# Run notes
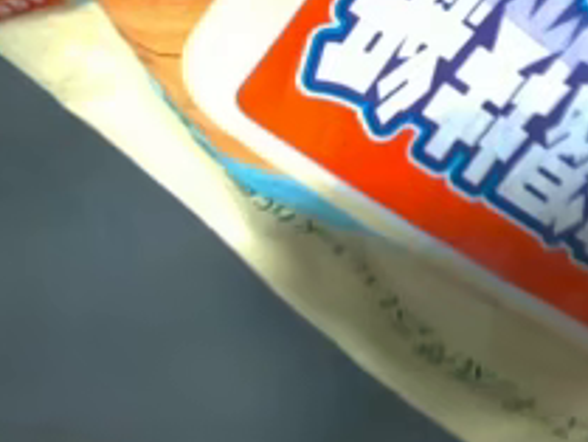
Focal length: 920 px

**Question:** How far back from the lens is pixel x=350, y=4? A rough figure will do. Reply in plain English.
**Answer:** That's 10 cm.

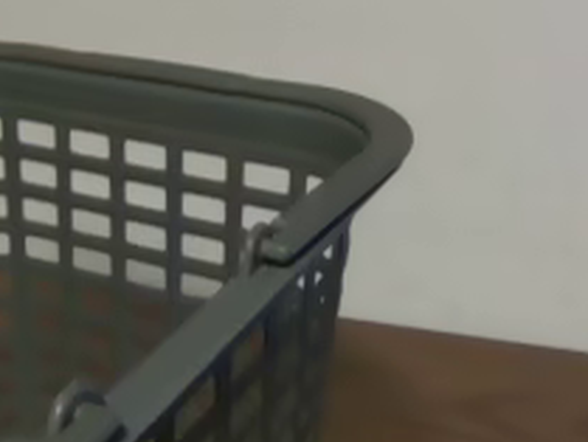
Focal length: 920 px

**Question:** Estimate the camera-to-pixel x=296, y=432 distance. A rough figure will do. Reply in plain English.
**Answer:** It's 39 cm away.

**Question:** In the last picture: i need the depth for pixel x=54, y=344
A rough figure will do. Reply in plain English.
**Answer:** 54 cm.

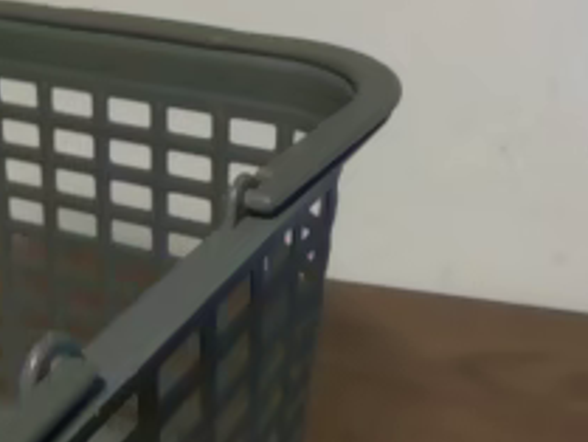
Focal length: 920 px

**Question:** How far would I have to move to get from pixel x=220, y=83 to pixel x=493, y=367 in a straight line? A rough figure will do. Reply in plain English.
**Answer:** About 34 cm apart.

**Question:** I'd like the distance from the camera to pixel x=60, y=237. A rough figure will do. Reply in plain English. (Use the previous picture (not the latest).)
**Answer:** The camera is 51 cm from pixel x=60, y=237.

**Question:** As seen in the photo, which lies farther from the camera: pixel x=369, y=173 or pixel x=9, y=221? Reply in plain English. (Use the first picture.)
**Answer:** Pixel x=9, y=221 sits farther back.

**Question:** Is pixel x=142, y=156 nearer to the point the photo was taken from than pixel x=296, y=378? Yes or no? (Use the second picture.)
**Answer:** no

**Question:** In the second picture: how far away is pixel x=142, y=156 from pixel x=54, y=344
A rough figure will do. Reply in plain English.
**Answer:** Around 13 cm, point to point.

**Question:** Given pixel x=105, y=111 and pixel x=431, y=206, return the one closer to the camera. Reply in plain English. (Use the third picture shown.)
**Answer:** Pretty sure it's pixel x=105, y=111.

